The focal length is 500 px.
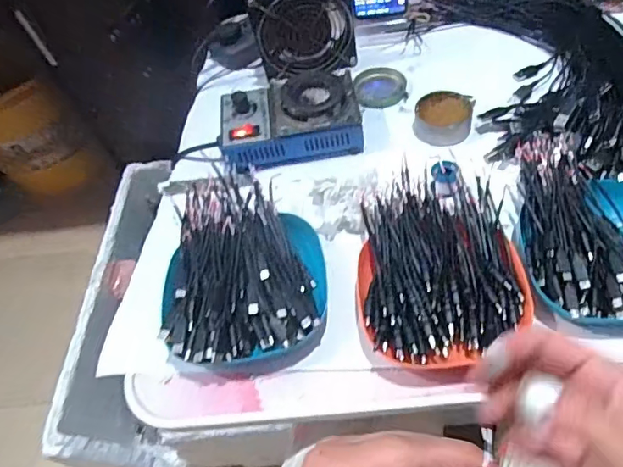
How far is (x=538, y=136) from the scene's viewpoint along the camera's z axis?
46.1cm

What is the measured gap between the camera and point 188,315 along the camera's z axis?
421mm

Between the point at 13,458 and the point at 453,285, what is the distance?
0.888 m

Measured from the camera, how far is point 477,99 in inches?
22.25

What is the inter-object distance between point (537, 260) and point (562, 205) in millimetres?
62

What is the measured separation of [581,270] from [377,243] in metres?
0.170

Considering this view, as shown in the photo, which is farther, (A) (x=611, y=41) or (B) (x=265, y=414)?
(A) (x=611, y=41)

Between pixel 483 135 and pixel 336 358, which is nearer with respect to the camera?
pixel 336 358

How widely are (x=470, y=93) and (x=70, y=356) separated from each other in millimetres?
683

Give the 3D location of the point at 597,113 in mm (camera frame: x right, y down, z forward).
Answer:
(287, -121, 462)

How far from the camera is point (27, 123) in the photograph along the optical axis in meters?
1.210

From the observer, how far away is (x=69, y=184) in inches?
53.87

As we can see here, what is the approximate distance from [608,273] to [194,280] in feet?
1.118

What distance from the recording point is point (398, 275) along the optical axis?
41.1 cm

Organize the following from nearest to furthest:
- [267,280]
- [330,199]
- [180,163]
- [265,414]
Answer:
[265,414] → [267,280] → [330,199] → [180,163]

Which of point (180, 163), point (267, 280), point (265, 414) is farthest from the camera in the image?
point (180, 163)

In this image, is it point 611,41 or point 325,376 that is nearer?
point 325,376

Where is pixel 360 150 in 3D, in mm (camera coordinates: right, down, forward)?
(55, -91, 543)

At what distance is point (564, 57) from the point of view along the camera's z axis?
579mm

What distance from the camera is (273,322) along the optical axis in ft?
1.380

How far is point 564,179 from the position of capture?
428mm

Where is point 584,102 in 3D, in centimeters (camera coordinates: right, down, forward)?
(28.3, -13.6, 47.9)

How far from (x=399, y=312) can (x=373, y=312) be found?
0.071 feet
